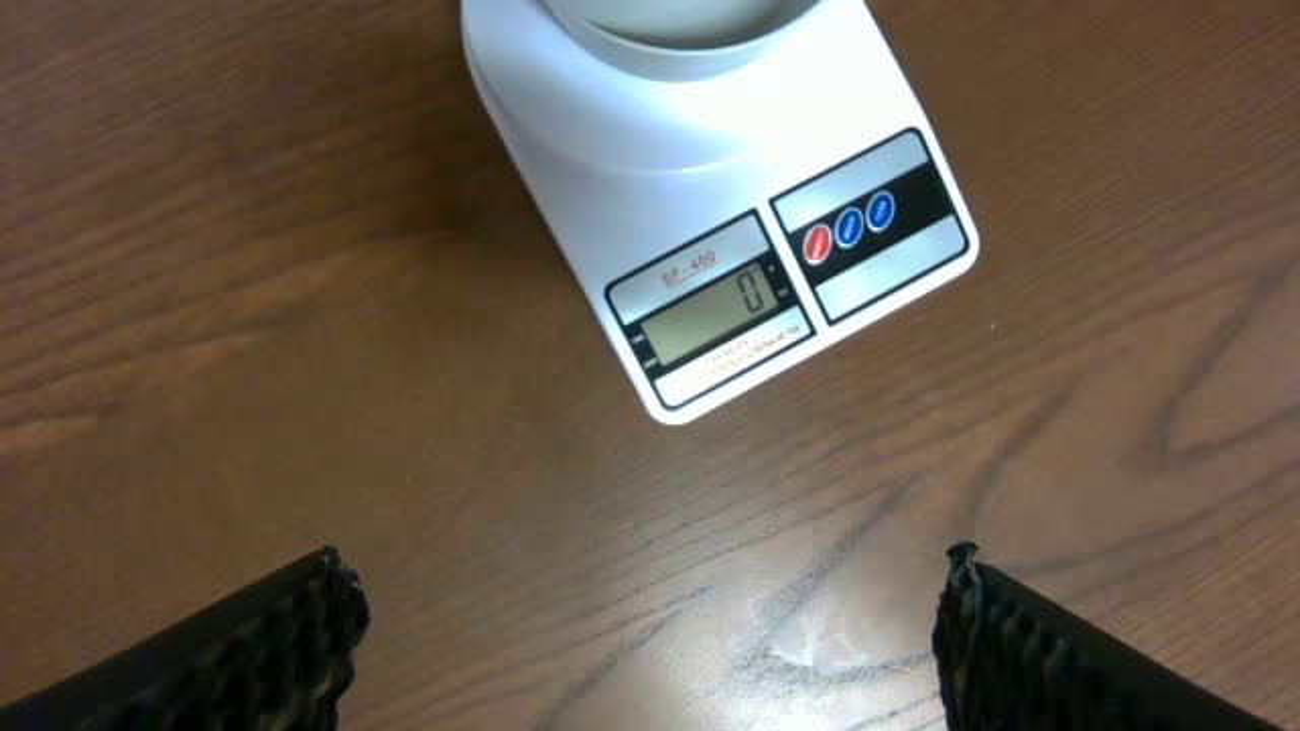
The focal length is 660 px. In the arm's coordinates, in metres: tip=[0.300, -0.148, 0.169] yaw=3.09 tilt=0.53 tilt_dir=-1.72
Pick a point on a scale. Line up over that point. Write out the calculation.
Scale: at (742, 185)
Going straight down, the gripper lands at: (631, 478)
Gap right in the image: about 0.042 m
Gap up in the image: about 0.114 m
Image right, in the arm's axes = (cos(yaw), sin(yaw)) = (cos(3.09), sin(3.09)) = (-0.999, 0.052)
Image up, in the arm's axes = (-sin(yaw), cos(yaw)) = (-0.052, -0.999)
Move = gap right * image right + gap up * image up = 0.042 * (-0.999, 0.052) + 0.114 * (-0.052, -0.999) = (-0.048, -0.112) m
New position = tip + move = (0.300, -0.148) + (-0.048, -0.112) = (0.252, -0.260) m
Distance to move = sqrt((-0.048)^2 + (-0.112)^2) = 0.122 m
Lined up before the move (within 0.02 m)? 0.122 >= 0.02, so no
